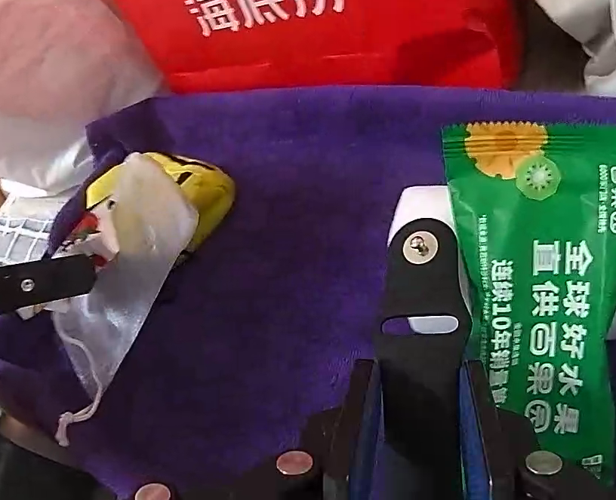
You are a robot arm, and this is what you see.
<question>Less than 20 cm between the lens and the surface at (531,316)? Write 1 for yes and 0 for no.</question>
<answer>1</answer>
<question>What distance is there between the surface at (531,316) and the surface at (164,250)? (Unit: centimeters)</question>
<answer>~15.8 cm</answer>
<question>I'm checking: the surface at (241,231) further than 60 cm from the camera? Write 1 for yes and 0 for no.</question>
<answer>0</answer>
<question>How far into the scene is the surface at (537,108), counting from the camera? (Unit: centimeters)</question>
<answer>~17.9 cm</answer>
<question>Next: the surface at (164,250) or the surface at (147,145), which is closer to the camera?</question>
<answer>the surface at (164,250)</answer>
<question>What's the depth of the surface at (68,494) in this frame? (Unit: centimeters)</question>
<answer>~17.9 cm</answer>
<question>Camera-to-surface at (508,188) range? (Unit: centimeters)</question>
<answer>~11.7 cm</answer>
